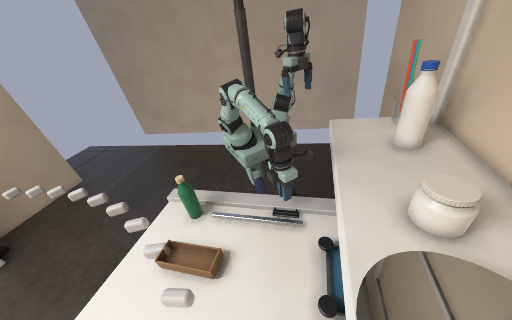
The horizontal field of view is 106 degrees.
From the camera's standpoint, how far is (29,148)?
2.364 meters

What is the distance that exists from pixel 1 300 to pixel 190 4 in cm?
346.0

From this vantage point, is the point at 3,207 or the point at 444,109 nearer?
the point at 444,109

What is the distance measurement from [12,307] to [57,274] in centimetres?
28.2

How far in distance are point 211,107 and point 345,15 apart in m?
2.204

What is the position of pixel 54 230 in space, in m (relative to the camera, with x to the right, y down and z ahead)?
(-2.173, 0.760, 2.115)

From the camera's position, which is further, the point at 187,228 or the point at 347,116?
the point at 347,116

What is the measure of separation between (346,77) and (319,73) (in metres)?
0.347

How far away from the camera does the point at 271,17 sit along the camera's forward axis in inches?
93.95

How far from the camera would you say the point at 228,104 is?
702 millimetres

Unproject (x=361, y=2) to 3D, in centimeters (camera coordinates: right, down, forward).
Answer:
(113.6, -169.6, 211.2)

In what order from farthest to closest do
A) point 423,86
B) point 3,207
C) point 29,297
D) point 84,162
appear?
point 84,162
point 3,207
point 29,297
point 423,86

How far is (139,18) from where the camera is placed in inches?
109.26

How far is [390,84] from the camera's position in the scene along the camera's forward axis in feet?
3.804

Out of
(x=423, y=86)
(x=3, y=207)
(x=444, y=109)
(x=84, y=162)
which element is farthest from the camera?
(x=84, y=162)

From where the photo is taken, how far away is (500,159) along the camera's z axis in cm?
45.9

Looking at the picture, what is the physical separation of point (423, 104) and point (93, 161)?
4345 millimetres

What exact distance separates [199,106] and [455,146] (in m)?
3.304

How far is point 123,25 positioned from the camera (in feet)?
9.475

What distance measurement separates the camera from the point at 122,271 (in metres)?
0.594

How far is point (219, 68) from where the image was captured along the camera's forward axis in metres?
2.899

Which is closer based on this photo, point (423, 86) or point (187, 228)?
point (423, 86)

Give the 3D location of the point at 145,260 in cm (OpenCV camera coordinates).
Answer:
(-34.5, 31.4, 61.2)
